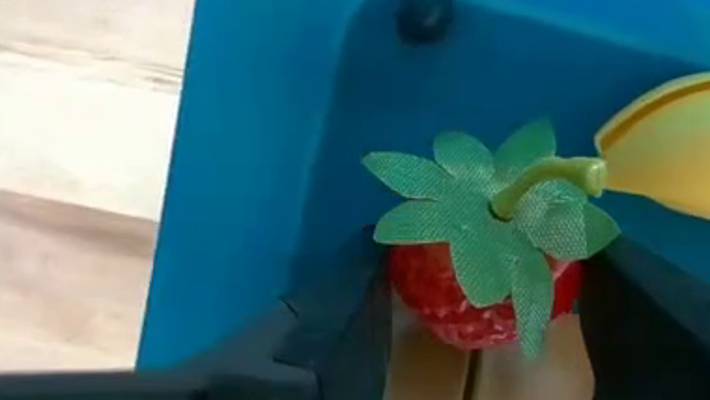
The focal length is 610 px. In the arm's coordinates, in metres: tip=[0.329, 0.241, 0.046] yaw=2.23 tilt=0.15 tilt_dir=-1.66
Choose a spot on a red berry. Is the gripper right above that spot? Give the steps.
Red berry: at (473, 328)
Spot straight below the gripper: (493, 244)
Gap right in the image: about -0.003 m
Gap up in the image: about -0.007 m
Image right, in the arm's axes = (cos(yaw), sin(yaw)) = (cos(2.23), sin(2.23)) = (-0.612, 0.790)
Image up, in the arm's axes = (-sin(yaw), cos(yaw)) = (-0.790, -0.612)
Move = gap right * image right + gap up * image up = -0.003 * (-0.612, 0.790) + (-0.007) * (-0.790, -0.612) = (0.007, 0.002) m
Target = tip + move = (0.329, 0.241) + (0.007, 0.002) = (0.336, 0.243) m
Length of the move = sqrt(0.007^2 + 0.002^2) = 0.007 m
Lined up (within 0.02 m)? 0.007 < 0.02, so yes
